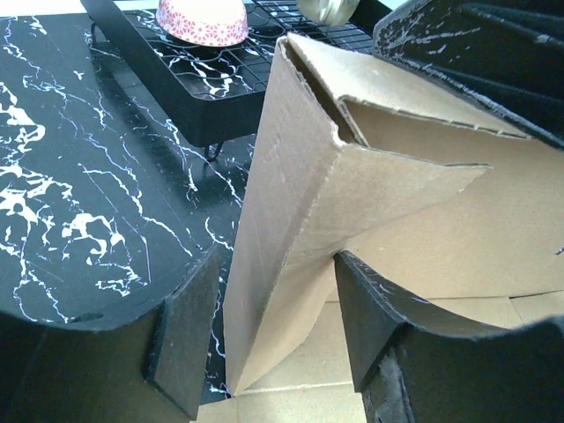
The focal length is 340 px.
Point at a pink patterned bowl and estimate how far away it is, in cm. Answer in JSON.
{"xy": [203, 22], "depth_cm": 39.6}
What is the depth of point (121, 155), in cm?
30.6
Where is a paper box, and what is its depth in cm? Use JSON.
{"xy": [376, 165], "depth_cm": 9.1}
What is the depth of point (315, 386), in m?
0.223
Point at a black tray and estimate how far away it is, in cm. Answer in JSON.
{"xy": [208, 88], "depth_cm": 40.1}
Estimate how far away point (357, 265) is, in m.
0.119
